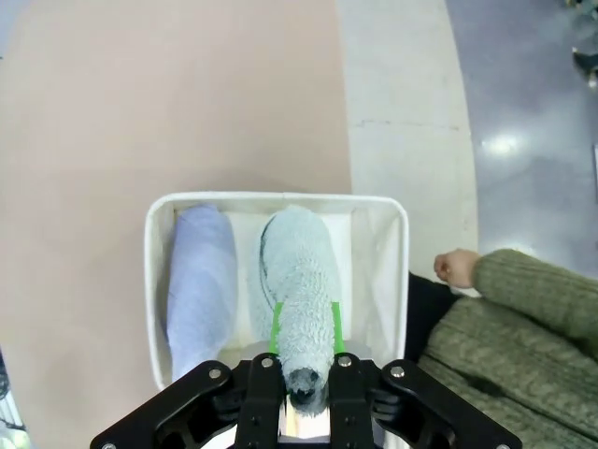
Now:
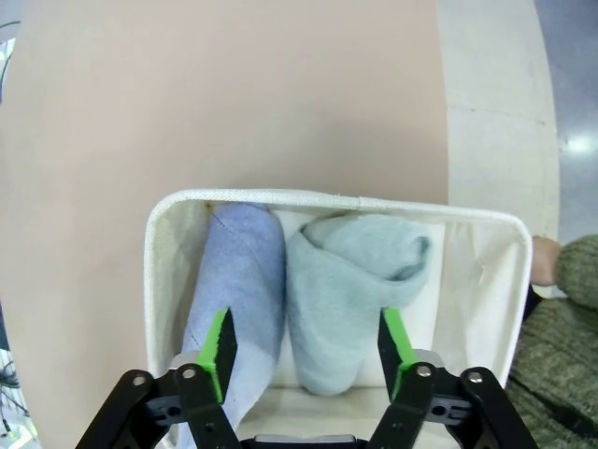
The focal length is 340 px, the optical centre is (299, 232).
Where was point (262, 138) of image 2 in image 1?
[211, 160]
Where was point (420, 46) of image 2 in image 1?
[328, 82]
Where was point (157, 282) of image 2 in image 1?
[153, 260]
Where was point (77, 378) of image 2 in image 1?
[67, 370]
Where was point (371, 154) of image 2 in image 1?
[292, 167]
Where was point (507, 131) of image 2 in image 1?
[422, 139]
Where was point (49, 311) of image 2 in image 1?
[40, 312]
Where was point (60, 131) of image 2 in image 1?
[46, 158]
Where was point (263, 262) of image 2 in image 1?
[220, 247]
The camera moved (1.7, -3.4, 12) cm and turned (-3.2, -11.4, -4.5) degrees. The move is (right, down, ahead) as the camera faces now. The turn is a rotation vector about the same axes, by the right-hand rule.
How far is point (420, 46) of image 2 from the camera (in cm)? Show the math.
Match in image 1: (328, 82)
Lens distortion: too large to triangulate
Depth by eye ≈ 33.7 cm
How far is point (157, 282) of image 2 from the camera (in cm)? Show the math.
Match in image 1: (153, 260)
Lens distortion: too large to triangulate
Depth by eye ≈ 21.7 cm
